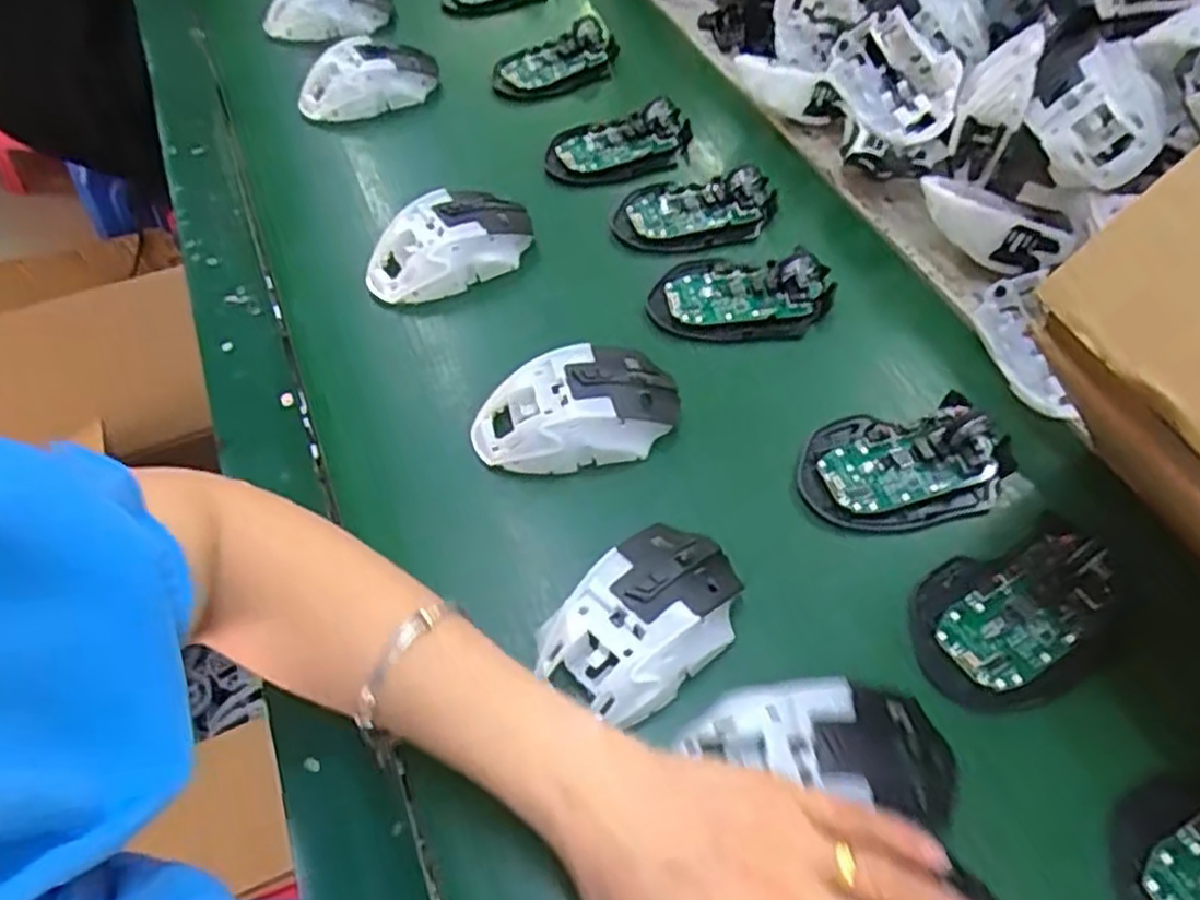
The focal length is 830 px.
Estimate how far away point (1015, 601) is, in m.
0.383
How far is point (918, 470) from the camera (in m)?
0.435
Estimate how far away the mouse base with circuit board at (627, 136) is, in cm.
62.2
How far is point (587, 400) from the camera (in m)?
0.449
